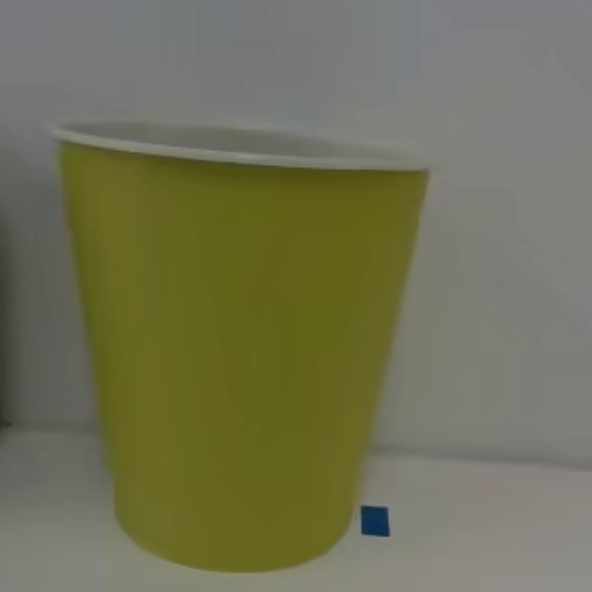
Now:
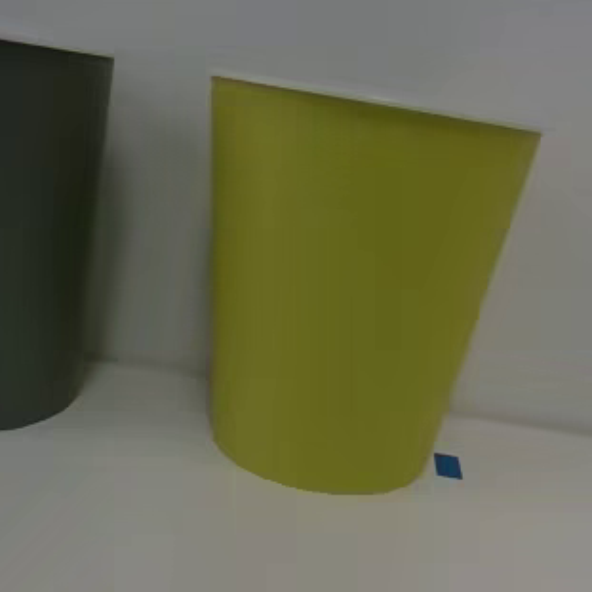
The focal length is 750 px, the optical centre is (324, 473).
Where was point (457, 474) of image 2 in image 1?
[385, 531]
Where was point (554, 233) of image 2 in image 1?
[475, 255]
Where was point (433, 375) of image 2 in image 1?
[340, 437]
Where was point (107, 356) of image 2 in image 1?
[10, 421]
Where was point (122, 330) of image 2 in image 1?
[23, 393]
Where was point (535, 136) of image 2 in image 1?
[424, 174]
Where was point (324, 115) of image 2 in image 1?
[171, 175]
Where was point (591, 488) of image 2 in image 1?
[533, 529]
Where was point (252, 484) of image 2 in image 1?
[155, 568]
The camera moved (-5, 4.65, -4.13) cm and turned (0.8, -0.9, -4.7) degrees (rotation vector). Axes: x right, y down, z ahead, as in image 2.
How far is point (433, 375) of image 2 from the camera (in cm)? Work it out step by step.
In image 1: (340, 437)
Lens distortion: small
With the camera's turn undone = (340, 437) rotated by (-0.8, 0.9, 4.7) degrees = (354, 449)
Shift in x = 354 - 433 = -79 px
Pixels from centre = 354 - 324 = 30 px
Depth = (focal length * move right - pixels from centre * move ahead) / shift = (750 * (-5) - 30 * (-4.13)) / (-79) = (-3750 - (-123.9)) / (-79) = -3626.1 / (-79) = 45.9 cm
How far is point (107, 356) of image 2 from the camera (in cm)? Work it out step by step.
In image 1: (10, 421)
Lens distortion: small
With the camera's turn undone = (10, 421) rotated by (-0.8, 0.9, 4.7) degrees = (29, 407)
Shift in x = 29 - 107 = -78 px
Pixels from centre = 29 - 324 = -295 px
Depth = (focal length * move right - pixels from centre * move ahead) / shift = (750 * (-5) - (-295) * (-4.13)) / (-78) = (-3750 - 1218.35) / (-78) = -4968.35 / (-78) = 63.7 cm
